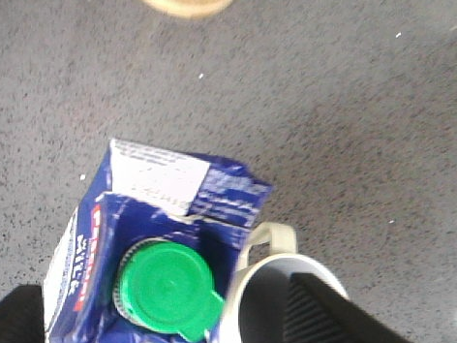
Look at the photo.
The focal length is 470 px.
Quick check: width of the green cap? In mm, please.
approximately 39 millimeters
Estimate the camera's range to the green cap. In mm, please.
approximately 169 millimeters
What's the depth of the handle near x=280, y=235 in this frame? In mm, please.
approximately 313 millimeters
